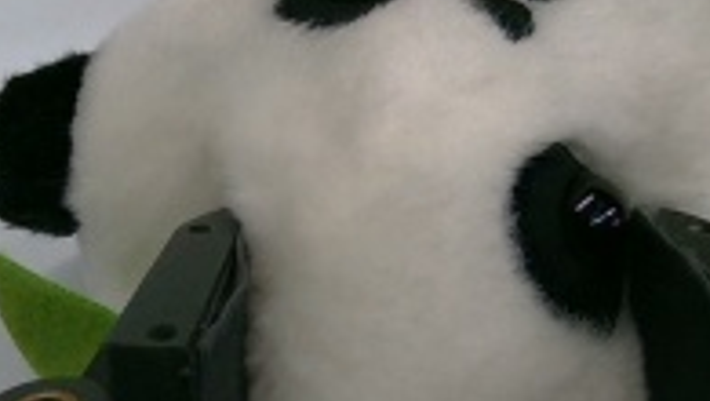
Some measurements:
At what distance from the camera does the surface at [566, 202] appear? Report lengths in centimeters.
10.1
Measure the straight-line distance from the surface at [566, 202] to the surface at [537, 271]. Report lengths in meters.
0.010
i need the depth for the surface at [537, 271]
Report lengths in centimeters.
9.8
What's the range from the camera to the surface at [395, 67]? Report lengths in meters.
0.103
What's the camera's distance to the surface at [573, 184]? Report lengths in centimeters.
10.3
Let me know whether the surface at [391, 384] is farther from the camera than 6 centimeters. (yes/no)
yes
